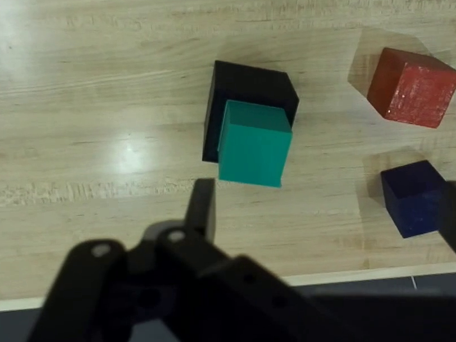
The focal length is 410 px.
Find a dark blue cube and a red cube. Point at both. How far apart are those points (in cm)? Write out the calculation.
Dark blue cube: pixel (410, 201), depth ≈ 39.4 cm
Red cube: pixel (423, 94), depth ≈ 33.6 cm
Offset across the image ≈ 9.6 cm
Depth offset = 39.4 − 33.6 = 5.8 cm
Total distance = √(offset across the image² + depth offset²) = √(9.6² + 5.8²) = 11.2 cm
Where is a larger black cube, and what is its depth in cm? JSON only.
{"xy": [253, 78], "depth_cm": 34.1}
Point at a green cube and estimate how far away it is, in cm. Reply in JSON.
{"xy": [253, 151], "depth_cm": 27.7}
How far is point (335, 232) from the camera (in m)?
0.466
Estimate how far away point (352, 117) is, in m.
0.399
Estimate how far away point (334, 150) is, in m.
0.416
